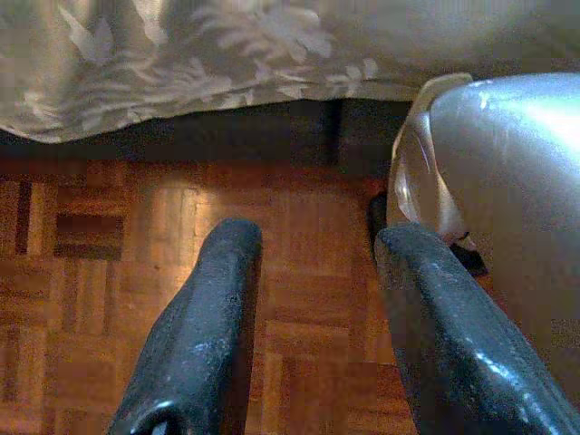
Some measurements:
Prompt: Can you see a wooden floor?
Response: yes

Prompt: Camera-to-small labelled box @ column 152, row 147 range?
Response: There isn't a small labelled box in this view.

